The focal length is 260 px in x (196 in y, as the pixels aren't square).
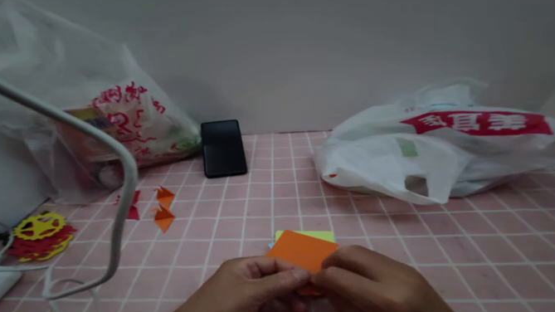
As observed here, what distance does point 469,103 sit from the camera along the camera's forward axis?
21.26 inches

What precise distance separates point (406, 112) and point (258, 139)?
29.0 cm

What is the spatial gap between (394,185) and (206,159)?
323 millimetres

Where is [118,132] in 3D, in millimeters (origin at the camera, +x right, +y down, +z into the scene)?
(-237, -46, 384)

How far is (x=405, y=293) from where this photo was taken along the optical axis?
0.16 metres

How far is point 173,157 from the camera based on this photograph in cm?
49.3

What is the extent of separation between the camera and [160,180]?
1.524 feet

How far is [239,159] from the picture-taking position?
479mm

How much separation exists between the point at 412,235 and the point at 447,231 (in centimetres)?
4.7

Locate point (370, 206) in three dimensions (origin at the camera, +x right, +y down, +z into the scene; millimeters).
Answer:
(133, 98, 372)

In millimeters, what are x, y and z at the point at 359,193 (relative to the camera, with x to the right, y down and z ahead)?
(126, 77, 401)

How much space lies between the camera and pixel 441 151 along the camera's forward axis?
332 millimetres

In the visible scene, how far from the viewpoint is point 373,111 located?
50.6cm

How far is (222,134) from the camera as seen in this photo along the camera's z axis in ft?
1.71

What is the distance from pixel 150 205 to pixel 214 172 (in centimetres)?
13.0

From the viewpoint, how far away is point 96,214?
383 millimetres

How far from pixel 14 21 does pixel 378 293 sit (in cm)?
58.9

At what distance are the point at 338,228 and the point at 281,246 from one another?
8.6 centimetres
